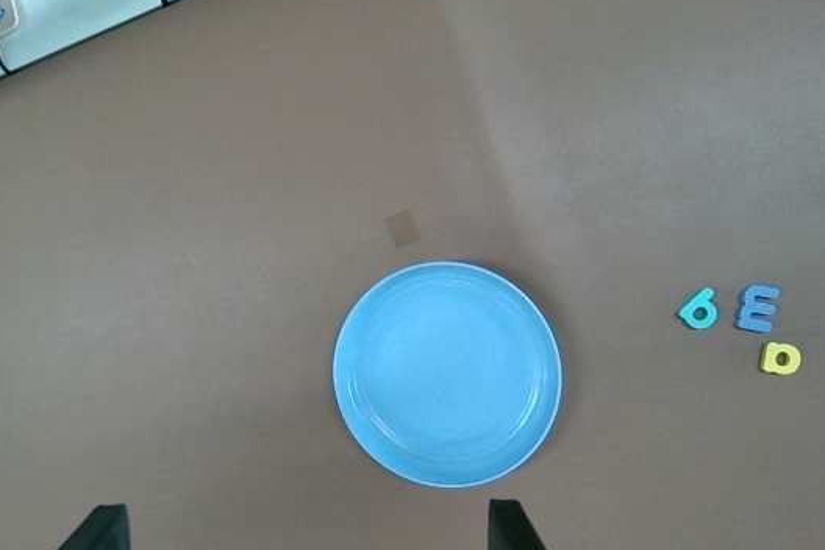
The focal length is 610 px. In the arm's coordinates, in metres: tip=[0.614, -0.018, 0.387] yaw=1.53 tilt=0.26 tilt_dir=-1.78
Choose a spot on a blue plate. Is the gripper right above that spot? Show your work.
Blue plate: at (447, 360)
Spot straight below the gripper: (449, 334)
Offset right in the picture ≈ -0.002 m
Offset up in the picture ≈ -0.023 m
Picture right, in the arm's axes = (cos(yaw), sin(yaw)) = (cos(1.53), sin(1.53)) = (0.041, 0.999)
Picture up, in the arm's axes = (-sin(yaw), cos(yaw)) = (-0.999, 0.041)
Move = offset right · picture right + offset up · picture up = -0.002 · (0.041, 0.999) + (-0.023) · (-0.999, 0.041) = (0.023, -0.003) m
Target = tip + move = (0.614, -0.018) + (0.023, -0.003) = (0.637, -0.021) m
Distance to move = √(0.023² + (-0.003)²) = 0.023 m
Lined up (within 0.02 m)? 0.023 ≥ 0.02, so no
